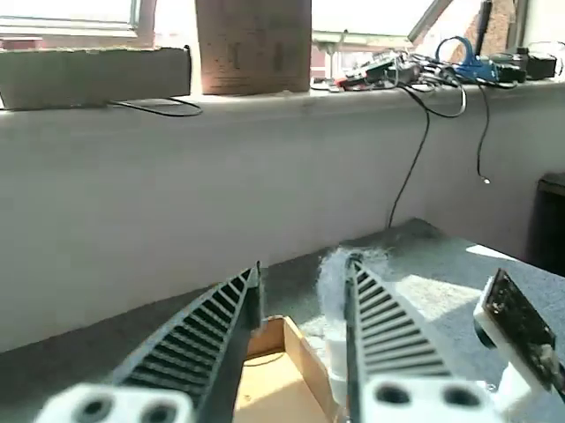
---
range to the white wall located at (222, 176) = 54.9 centimeters
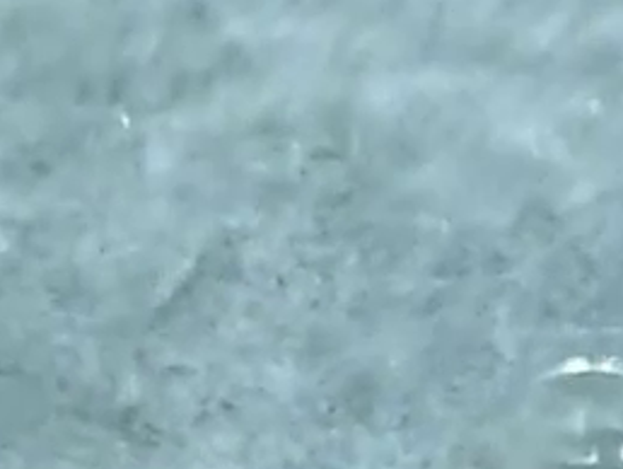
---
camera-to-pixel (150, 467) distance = 14.2 centimeters
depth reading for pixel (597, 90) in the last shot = 11.9 centimeters
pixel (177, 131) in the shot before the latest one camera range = 48.8 centimeters
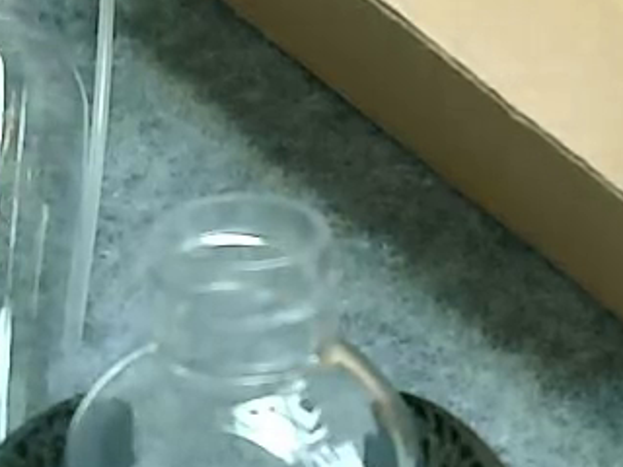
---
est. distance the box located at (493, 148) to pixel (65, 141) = 9.0 centimeters
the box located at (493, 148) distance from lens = 17.0 centimeters
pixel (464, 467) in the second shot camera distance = 13.6 centimeters
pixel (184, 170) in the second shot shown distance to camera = 12.8 centimeters
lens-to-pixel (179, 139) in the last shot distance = 19.1 centimeters
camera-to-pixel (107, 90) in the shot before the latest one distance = 12.6 centimeters
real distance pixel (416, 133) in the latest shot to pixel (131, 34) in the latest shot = 6.8 centimeters
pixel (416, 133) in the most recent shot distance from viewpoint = 18.5 centimeters
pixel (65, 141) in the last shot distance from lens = 18.7 centimeters
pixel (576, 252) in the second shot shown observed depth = 12.5 centimeters
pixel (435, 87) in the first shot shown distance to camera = 72.6 centimeters
